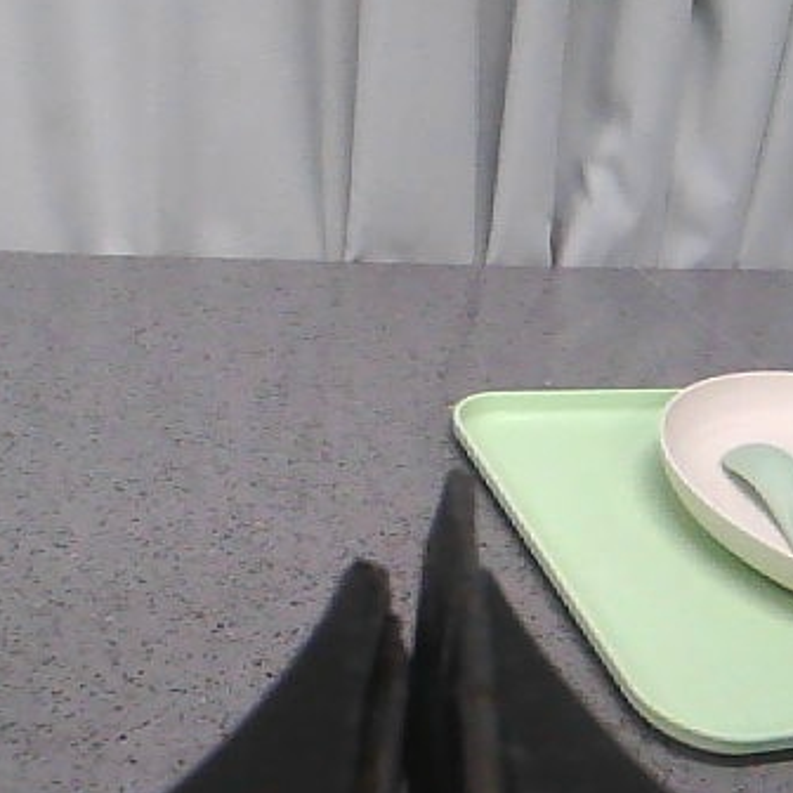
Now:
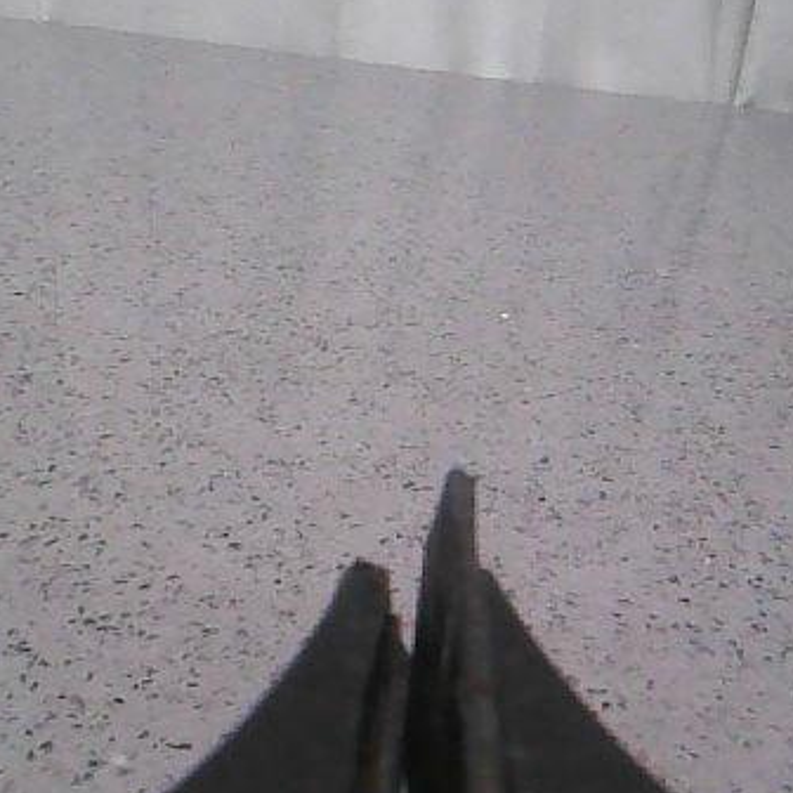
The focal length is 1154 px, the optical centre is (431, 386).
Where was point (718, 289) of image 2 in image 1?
[309, 535]
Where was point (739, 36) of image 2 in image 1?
[342, 201]
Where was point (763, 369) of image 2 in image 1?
hidden
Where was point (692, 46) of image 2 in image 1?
[300, 212]
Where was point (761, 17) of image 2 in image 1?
[358, 185]
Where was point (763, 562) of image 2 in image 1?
out of view
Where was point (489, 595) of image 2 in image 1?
on the gripper
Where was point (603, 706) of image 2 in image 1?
out of view
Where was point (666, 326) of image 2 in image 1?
[258, 599]
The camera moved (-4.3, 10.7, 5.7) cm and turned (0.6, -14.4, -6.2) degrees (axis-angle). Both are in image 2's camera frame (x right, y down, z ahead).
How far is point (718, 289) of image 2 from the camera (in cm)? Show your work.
Same point in image 1: (309, 535)
Lens distortion: small
Without the rotation = (309, 535) rotated by (-0.6, 14.4, 6.2) degrees = (584, 550)
Disparity in y = 550 - 289 = 261 px
Pixels from centre = 550 - 386 = 164 px
Depth = (focal length * move down - pixels from centre * move ahead) / disparity = (1154 * 10.7 - 164 * 5.7) / 261 = (12347.8 - 934.8) / 261 = 11413 / 261 = 43.7 cm
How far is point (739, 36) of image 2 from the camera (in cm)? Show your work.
Same point in image 1: (342, 201)
Lens distortion: small
Without the rotation = (342, 201) rotated by (-0.6, 14.4, 6.2) degrees = (654, 218)
Disparity in y = 218 - 36 = 182 px
Pixels from centre = 218 - 386 = -168 px
Depth = (focal length * move down - pixels from centre * move ahead) / disparity = (1154 * 10.7 - (-168) * 5.7) / 182 = (12347.8 - (-957.6)) / 182 = 13305.4 / 182 = 73.1 cm
